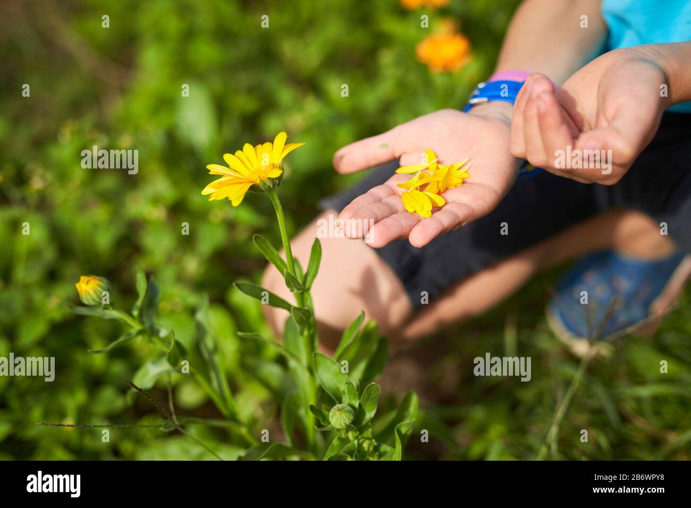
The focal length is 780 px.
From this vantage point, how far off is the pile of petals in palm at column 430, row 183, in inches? Roughly 17.3in from the viewpoint.
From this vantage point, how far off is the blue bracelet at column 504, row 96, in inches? Roughly 19.3in from the viewpoint.
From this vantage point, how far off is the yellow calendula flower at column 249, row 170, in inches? Roughly 15.6in from the viewpoint.
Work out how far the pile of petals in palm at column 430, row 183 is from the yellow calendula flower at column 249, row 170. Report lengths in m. Best guess: 0.106m.
